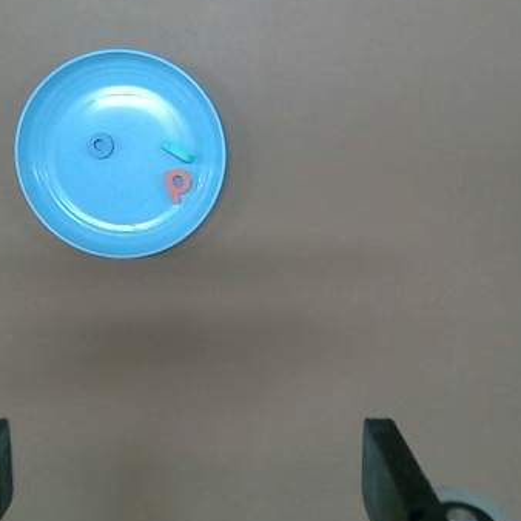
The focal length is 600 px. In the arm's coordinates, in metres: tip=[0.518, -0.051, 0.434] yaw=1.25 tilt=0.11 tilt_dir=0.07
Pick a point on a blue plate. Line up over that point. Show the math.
Blue plate: pixel (121, 141)
Where the gripper would land: (197, 187)
Offset right in the picture ≈ -0.074 m
Offset up in the picture ≈ 0.046 m
Picture right, in the arm's axes = (cos(yaw), sin(yaw)) = (cos(1.25), sin(1.25)) = (0.315, 0.949)
Picture up, in the arm's axes = (-sin(yaw), cos(yaw)) = (-0.949, 0.315)
Move = offset right * picture right + offset up * picture up = -0.074 * (0.315, 0.949) + 0.046 * (-0.949, 0.315) = (-0.067, -0.056) m
New position = tip + move = (0.518, -0.051) + (-0.067, -0.056) = (0.451, -0.107) m
Length of the move = sqrt((-0.067)^2 + (-0.056)^2) = 0.087 m
Lined up already (within 0.02 m)? 0.087 >= 0.02, so no
